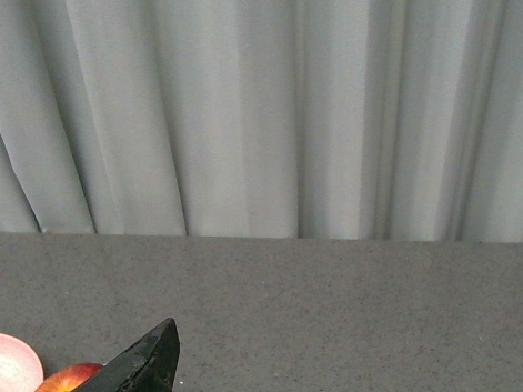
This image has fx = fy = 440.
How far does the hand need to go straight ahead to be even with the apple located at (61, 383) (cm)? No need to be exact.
~15 cm
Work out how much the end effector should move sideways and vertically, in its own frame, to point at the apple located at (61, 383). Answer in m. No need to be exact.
left by 0.20 m / down by 0.19 m
